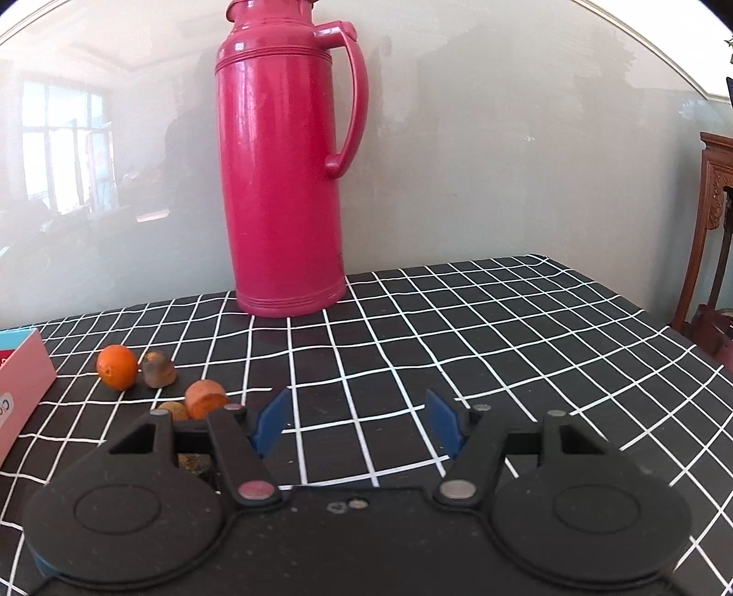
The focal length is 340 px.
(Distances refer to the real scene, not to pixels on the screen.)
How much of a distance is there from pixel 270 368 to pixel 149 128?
1.204ft

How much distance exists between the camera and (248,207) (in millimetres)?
321

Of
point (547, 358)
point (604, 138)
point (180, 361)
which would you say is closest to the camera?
point (547, 358)

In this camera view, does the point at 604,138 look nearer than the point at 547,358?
No

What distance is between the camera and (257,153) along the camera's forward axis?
29.6 centimetres

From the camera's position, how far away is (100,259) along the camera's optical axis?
0.397m

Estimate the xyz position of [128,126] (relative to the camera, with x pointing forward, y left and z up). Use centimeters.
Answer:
(33.4, 31.7, 25.1)

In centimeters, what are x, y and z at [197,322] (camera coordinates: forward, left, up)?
(35.4, 18.3, -1.3)

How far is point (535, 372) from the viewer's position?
0.251 meters

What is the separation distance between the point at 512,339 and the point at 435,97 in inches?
13.73

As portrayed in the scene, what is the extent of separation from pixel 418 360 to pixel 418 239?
259mm

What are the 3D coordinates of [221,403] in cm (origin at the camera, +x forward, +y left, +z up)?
(20.6, 9.1, -6.1)

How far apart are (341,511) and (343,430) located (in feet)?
0.545

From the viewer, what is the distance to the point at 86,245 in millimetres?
383

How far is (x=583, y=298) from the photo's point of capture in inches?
14.38

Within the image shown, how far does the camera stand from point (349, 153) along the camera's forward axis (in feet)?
1.025

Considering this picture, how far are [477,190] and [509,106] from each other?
157mm

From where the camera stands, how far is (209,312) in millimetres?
373

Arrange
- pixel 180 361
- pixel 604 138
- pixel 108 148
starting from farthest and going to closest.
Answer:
pixel 604 138
pixel 108 148
pixel 180 361

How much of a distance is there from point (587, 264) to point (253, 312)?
629 mm

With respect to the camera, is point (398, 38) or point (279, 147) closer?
point (279, 147)

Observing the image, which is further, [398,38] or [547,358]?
[398,38]

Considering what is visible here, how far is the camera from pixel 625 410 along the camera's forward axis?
0.194 meters
